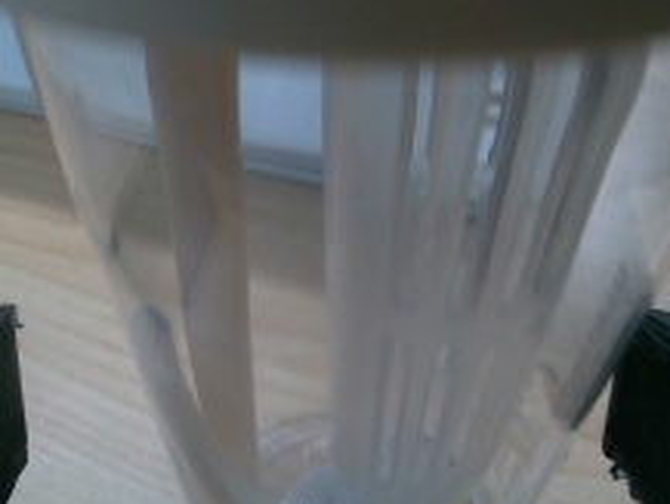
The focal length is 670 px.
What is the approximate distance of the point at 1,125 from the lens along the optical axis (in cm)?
29.4

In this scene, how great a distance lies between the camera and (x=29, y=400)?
18.9cm

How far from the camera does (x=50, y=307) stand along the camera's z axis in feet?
0.707

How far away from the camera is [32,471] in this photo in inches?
6.79

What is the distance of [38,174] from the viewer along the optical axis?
0.268 meters

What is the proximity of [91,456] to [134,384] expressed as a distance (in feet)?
0.083

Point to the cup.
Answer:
(375, 354)

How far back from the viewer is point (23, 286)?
0.223 metres

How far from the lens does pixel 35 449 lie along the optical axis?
0.581ft

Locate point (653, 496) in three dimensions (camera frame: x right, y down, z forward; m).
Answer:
(0.041, 0.032, 0.089)

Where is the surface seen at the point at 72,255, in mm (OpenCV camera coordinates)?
(-95, 1, 234)

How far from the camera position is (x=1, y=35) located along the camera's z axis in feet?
1.091
